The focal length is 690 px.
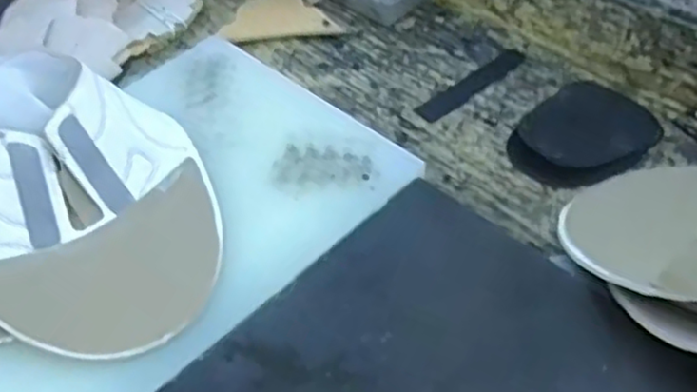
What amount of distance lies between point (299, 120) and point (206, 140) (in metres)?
0.08

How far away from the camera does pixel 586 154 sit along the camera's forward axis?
52.6 centimetres

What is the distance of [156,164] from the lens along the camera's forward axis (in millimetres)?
505

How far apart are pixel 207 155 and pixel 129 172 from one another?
63mm

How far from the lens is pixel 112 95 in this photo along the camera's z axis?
1.674 ft

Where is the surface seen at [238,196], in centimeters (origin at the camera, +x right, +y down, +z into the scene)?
(-8.1, 0.0, 50.2)

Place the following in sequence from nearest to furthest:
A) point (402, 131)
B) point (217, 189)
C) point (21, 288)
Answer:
point (21, 288)
point (217, 189)
point (402, 131)

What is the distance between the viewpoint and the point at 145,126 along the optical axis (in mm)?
513

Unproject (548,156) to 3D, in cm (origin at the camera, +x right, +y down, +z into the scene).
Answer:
(14.9, -3.0, 52.8)

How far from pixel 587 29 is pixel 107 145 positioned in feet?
1.34

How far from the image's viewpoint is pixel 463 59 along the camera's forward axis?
0.64 metres

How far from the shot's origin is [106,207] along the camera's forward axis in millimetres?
478

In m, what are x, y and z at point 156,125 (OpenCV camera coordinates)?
(-0.146, -0.054, 0.517)

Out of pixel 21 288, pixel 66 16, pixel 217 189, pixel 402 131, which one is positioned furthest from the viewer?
pixel 66 16

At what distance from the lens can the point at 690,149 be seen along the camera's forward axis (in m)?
0.55

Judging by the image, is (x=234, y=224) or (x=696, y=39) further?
(x=696, y=39)

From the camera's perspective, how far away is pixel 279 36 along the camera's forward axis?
0.67 metres

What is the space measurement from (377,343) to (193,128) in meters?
0.25

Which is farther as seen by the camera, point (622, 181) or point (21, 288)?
point (622, 181)

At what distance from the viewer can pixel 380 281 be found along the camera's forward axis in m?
0.44

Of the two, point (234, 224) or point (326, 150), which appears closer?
point (234, 224)

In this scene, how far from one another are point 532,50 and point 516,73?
0.114 feet

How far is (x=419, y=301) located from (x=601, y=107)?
0.26 meters
